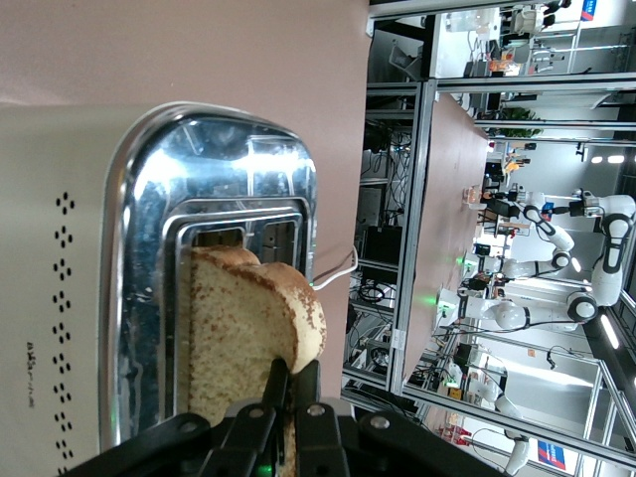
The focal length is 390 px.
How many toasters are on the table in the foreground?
There is one toaster.
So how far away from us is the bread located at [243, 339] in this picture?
Around 164 millimetres
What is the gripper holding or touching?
The gripper is holding a slice of bread.
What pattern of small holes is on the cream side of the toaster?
A row of small clusters of dark holes
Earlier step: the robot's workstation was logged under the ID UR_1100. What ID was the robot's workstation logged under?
UR_1100
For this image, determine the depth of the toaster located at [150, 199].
Around 142 millimetres
